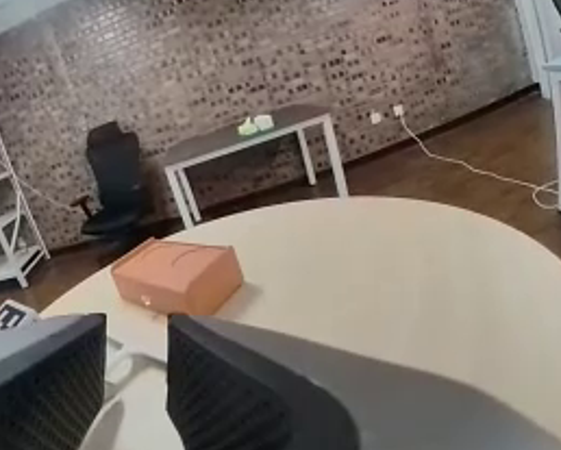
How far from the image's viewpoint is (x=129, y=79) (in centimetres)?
240.9

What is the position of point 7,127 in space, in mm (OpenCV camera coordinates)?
(-2488, -833, 2235)

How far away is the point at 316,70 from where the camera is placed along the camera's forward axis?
110.96 inches

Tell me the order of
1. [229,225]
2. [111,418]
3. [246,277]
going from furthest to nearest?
[229,225], [246,277], [111,418]

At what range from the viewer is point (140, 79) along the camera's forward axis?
243.5cm

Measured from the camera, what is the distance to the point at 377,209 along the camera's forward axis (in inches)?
32.92

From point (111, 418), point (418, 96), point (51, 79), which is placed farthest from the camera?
point (418, 96)

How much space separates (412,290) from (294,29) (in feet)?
8.901

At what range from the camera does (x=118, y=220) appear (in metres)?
2.234

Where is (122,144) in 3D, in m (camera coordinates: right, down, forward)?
(-1.186, -0.599, 2.278)

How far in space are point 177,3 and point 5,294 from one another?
3.016 meters

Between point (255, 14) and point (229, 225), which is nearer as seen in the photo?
point (229, 225)

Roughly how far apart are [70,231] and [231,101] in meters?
2.014

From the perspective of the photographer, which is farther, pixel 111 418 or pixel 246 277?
pixel 246 277

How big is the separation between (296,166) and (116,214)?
167.6 centimetres

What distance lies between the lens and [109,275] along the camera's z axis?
2.649 feet

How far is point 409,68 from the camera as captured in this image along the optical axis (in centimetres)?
304.6

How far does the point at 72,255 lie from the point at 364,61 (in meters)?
3.260

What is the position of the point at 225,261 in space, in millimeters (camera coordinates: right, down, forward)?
(-101, 71, 633)

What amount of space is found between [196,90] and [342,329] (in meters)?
2.562

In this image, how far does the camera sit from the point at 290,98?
2.849 metres

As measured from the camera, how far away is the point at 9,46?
1957mm

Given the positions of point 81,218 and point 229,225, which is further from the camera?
point 81,218
